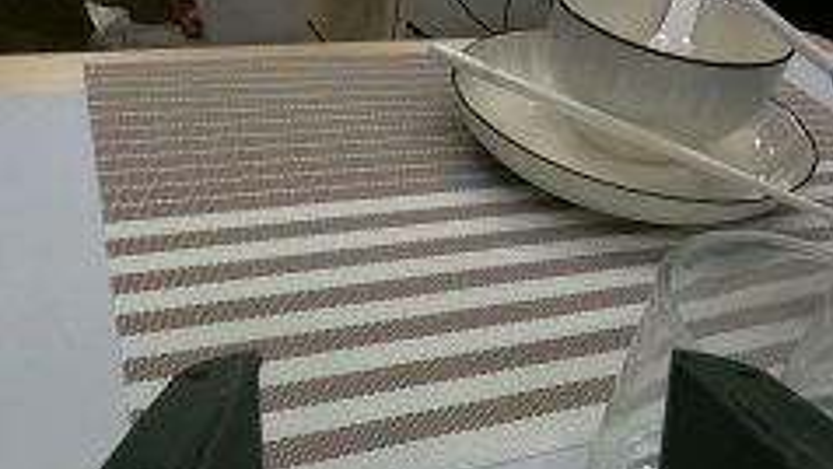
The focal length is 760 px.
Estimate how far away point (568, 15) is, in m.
0.339
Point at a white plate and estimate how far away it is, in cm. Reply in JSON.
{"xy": [547, 166], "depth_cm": 32.7}
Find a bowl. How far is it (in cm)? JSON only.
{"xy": [694, 96], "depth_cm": 32.8}
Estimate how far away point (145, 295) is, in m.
0.275
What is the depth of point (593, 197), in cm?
33.0
